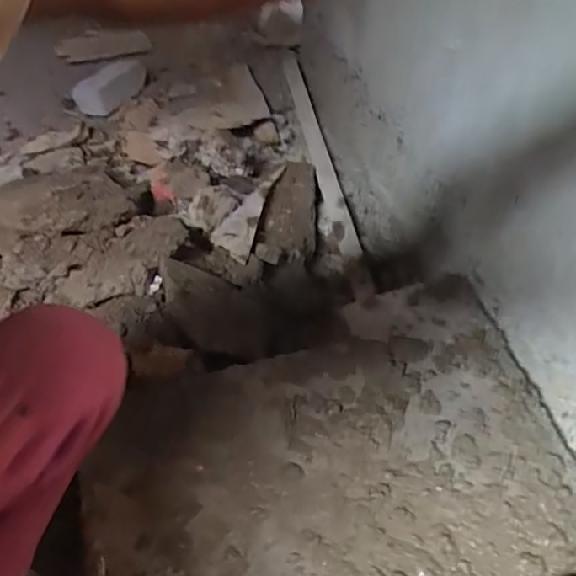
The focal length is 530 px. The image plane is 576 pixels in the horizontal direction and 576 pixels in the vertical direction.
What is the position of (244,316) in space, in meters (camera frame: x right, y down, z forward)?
(-0.076, 0.050, 0.937)

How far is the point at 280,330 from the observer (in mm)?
925

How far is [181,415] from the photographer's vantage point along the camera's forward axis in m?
0.706

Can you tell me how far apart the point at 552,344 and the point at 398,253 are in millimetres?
466

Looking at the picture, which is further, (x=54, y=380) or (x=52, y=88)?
(x=52, y=88)

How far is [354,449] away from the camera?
26.64 inches

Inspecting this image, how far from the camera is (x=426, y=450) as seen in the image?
26.27 inches

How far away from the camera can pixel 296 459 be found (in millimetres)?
669

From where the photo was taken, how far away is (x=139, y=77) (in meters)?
1.662

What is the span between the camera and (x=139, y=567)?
607 mm

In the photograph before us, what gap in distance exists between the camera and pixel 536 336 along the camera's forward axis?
70.2 centimetres

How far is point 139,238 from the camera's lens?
988 millimetres

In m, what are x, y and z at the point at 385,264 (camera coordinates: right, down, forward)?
(0.207, -0.051, 1.130)

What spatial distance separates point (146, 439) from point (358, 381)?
0.290 m

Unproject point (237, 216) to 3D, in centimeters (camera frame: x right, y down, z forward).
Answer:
(-10.7, -14.9, 111.3)

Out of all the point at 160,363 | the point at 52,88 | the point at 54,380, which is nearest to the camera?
the point at 54,380

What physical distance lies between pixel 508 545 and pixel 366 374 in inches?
10.14

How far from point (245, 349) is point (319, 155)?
2.210 ft

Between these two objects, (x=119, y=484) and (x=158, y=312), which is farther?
(x=158, y=312)

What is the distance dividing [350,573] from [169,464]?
0.252 metres

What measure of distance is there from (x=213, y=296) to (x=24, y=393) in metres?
0.542

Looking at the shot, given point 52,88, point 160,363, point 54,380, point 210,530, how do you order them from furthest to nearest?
point 52,88, point 160,363, point 210,530, point 54,380
